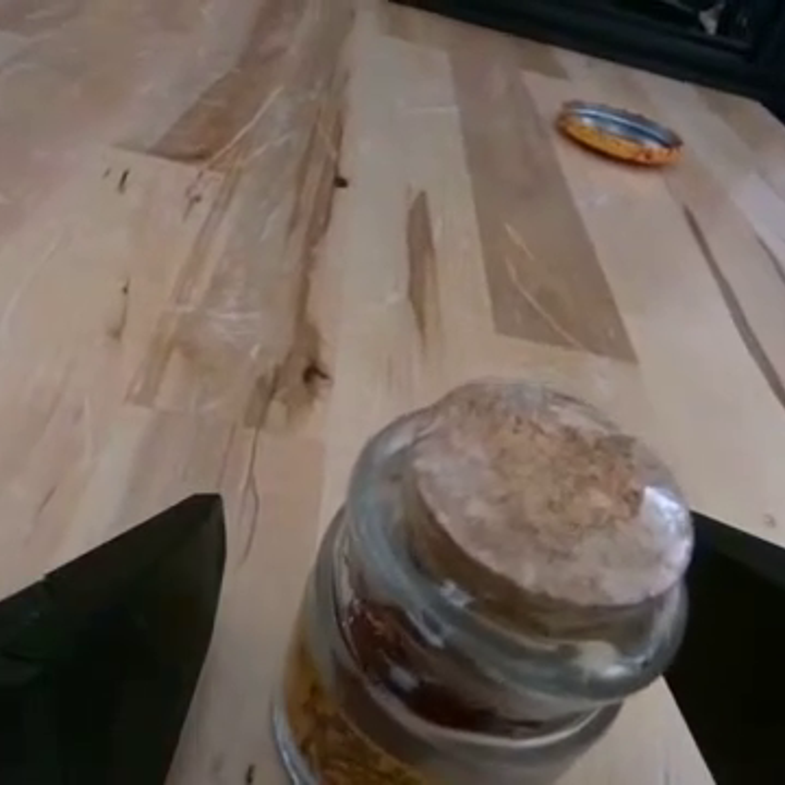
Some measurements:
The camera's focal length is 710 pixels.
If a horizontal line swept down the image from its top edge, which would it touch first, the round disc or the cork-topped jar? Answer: The round disc
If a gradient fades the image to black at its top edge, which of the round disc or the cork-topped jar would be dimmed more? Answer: The round disc
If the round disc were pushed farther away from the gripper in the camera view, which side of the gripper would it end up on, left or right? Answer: Right
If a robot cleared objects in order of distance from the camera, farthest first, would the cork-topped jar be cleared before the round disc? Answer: No
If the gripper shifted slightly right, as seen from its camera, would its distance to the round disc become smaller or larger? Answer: Smaller
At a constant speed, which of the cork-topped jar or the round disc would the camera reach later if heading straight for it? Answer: The round disc
